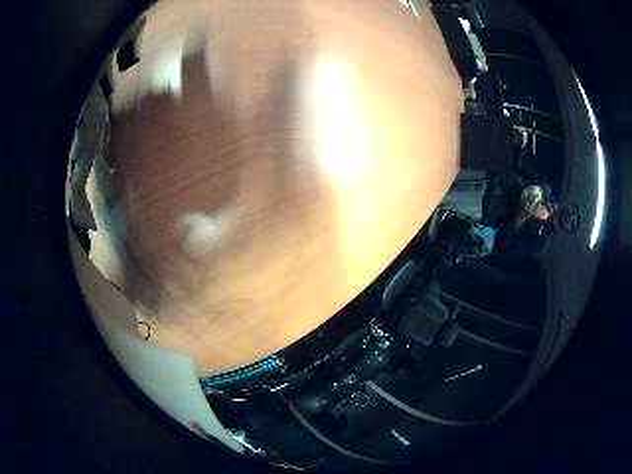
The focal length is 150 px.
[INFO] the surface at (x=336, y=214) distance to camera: 16 cm
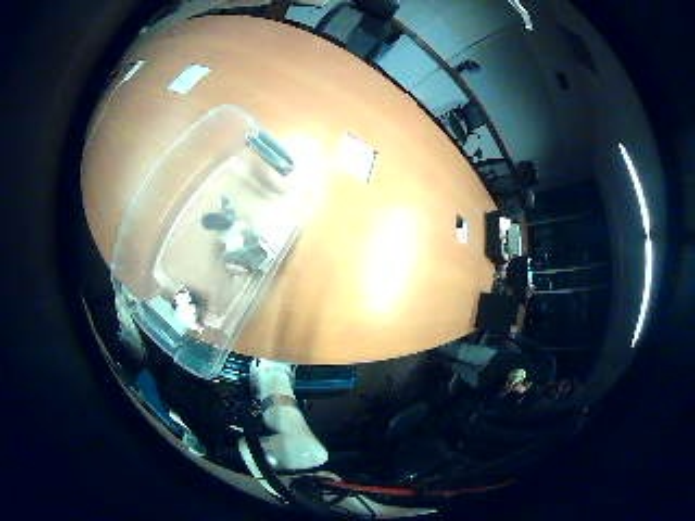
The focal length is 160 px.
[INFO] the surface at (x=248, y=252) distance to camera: 26 cm
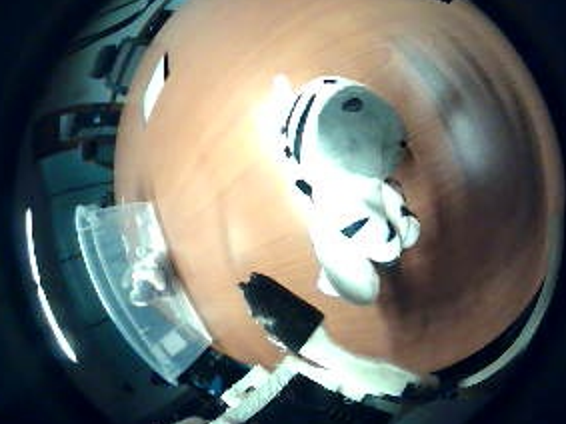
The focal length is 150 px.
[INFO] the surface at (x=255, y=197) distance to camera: 13 cm
